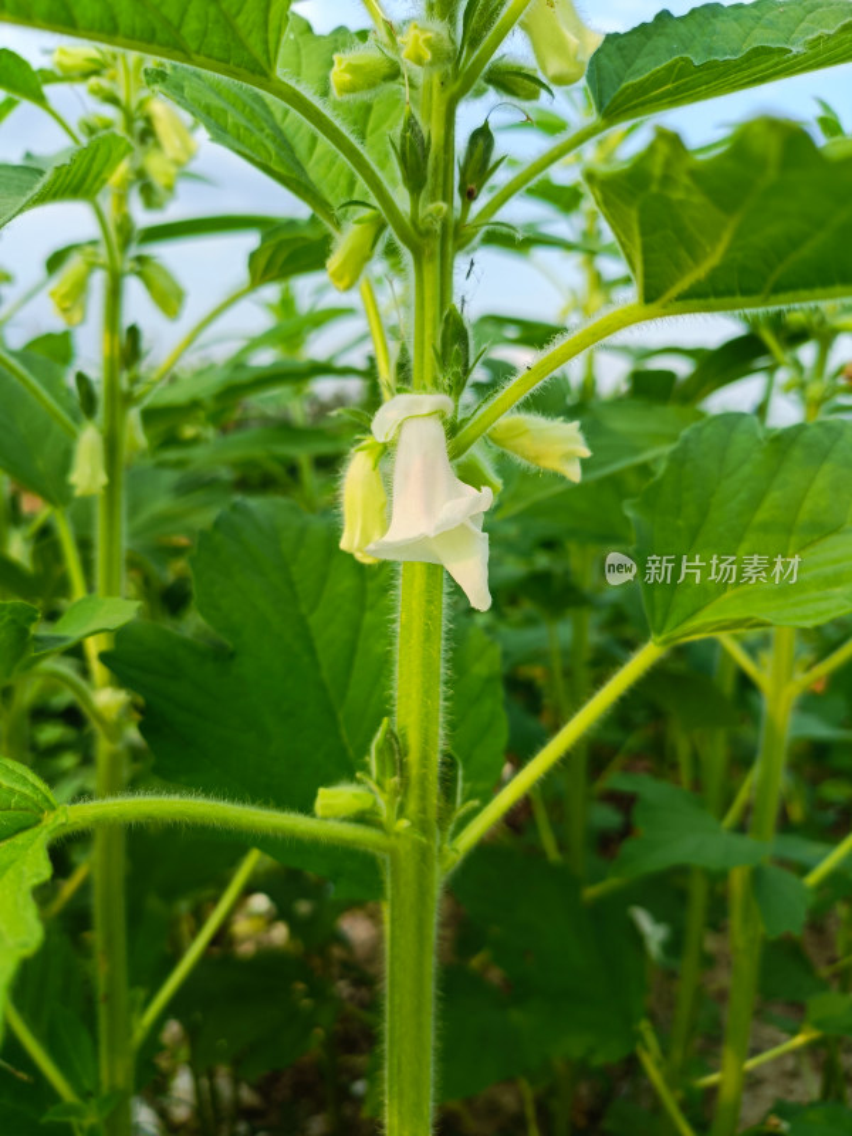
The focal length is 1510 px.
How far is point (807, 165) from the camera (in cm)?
17.2
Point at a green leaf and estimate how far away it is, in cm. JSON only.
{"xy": [261, 658], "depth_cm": 28.5}
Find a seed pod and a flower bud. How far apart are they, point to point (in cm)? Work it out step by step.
Seed pod: at (412, 154), depth ~ 22.1 cm
Flower bud: at (364, 501), depth ~ 22.9 cm
Gap across the image ~ 5.1 cm
Depth gap = 22.9 - 22.1 = 0.8 cm
Distance = sqrt(gap across the image**2 + depth gap**2) = sqrt(5.1**2 + 0.8**2) = 5.2 cm
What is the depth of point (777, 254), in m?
0.19
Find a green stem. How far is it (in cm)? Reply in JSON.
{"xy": [219, 820], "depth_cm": 21.6}
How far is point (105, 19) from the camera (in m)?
0.19
